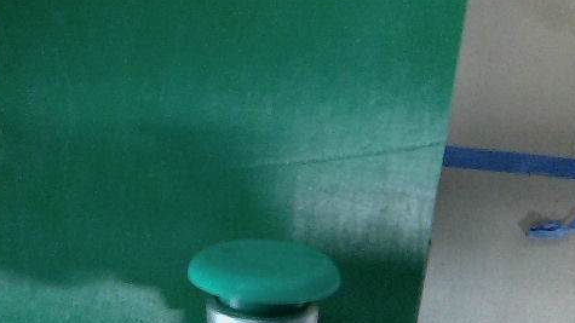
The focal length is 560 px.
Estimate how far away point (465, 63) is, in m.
0.260
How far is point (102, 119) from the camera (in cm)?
17.4
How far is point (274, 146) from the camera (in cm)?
18.1
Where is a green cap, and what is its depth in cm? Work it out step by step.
Position in the image: (256, 276)
Edge pixels: (188, 275), (339, 275)
Span in pixels = 339 - 188 = 151 px
Actual span ≈ 4.4 cm
Depth = focal length · actual span / span in pixels = 560 · 4.4 / 151 = 16.3 cm
